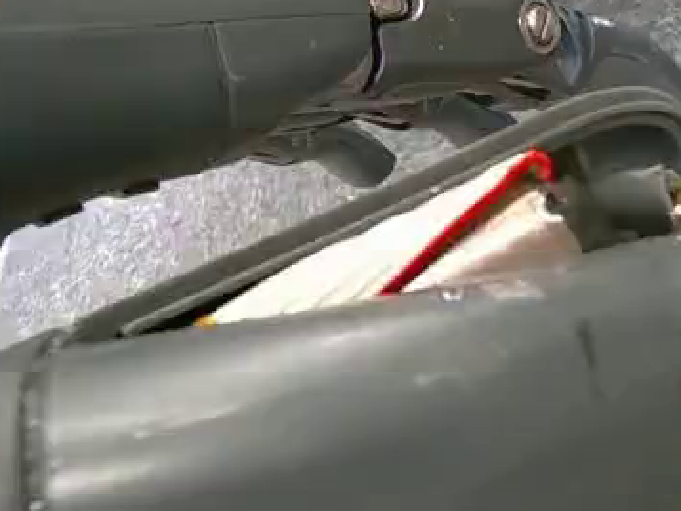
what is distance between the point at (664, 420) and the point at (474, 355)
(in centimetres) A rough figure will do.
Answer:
2 centimetres.
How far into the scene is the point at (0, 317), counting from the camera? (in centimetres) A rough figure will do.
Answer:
135 centimetres.
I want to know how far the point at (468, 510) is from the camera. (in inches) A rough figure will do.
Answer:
3 inches.
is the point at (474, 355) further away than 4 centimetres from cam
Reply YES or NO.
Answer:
YES.
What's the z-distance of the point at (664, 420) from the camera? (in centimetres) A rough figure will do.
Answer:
9 centimetres.
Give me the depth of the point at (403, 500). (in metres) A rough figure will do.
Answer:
0.08 metres.
